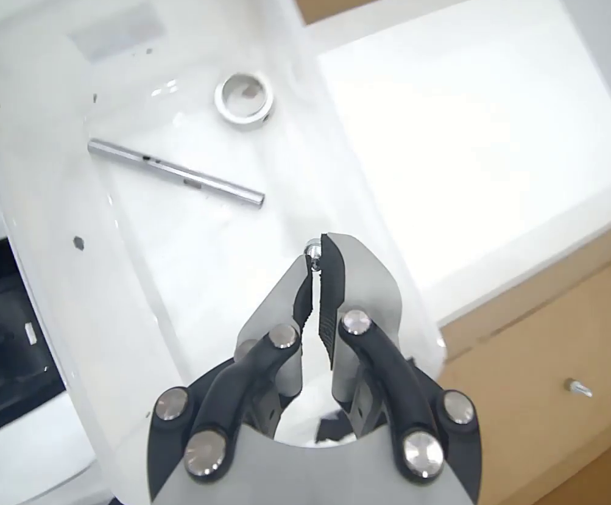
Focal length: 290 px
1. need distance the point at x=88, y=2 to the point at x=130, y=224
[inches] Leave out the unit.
6
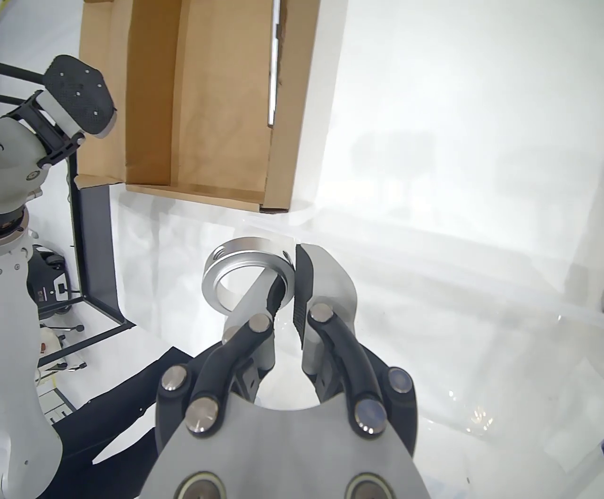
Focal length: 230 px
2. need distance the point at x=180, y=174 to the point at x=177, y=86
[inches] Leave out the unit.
5
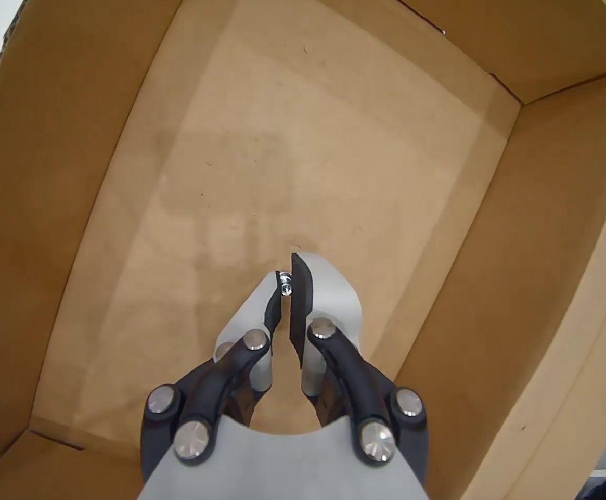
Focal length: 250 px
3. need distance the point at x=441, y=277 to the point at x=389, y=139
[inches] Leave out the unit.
4
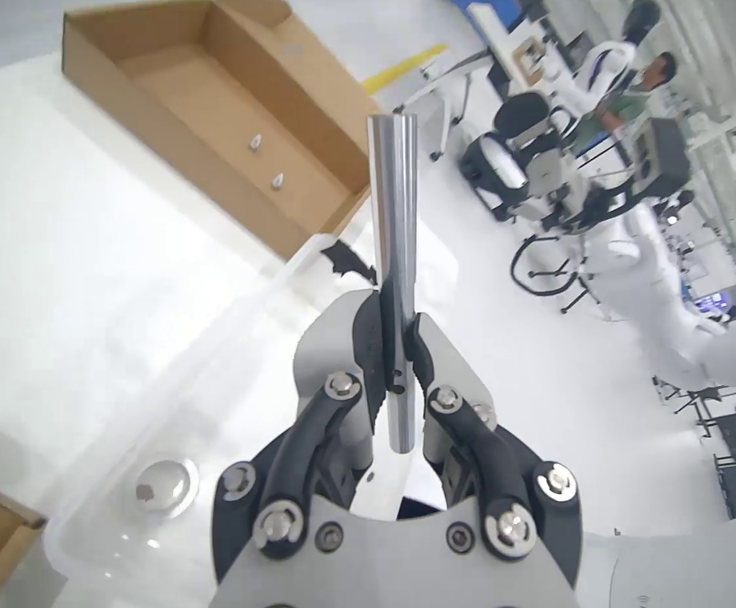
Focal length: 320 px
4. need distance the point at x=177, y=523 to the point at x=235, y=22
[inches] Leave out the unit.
23
